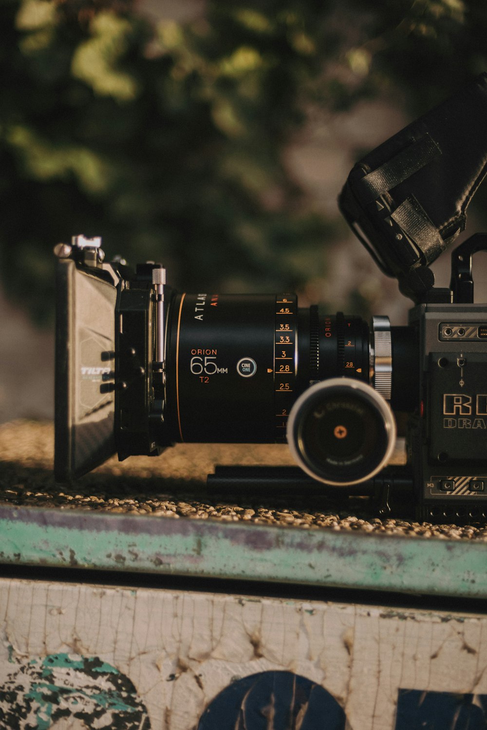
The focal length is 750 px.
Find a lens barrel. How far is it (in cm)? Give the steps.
Position in the image: (249, 376)
Edge pixels: (117, 355), (415, 401)
Apparent size = sqrt((415 - 117)**2 + (401 - 355)**2) = 302 px
True size ~ 22.9 cm
Distance = focal length * true size / apparent size = 750 * 22.9 / 302 = 56.9 cm
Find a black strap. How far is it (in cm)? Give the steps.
Position in the image: (400, 168)
Edge pixels: (361, 196), (434, 142)
Apparent size = sqrt((434 - 361)**2 + (196 - 142)**2) = 91 px
True size ~ 6.9 cm
Distance = focal length * true size / apparent size = 750 * 6.9 / 91 = 56.9 cm
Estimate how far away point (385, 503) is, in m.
0.55
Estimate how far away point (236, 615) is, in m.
0.48
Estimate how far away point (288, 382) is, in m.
0.57
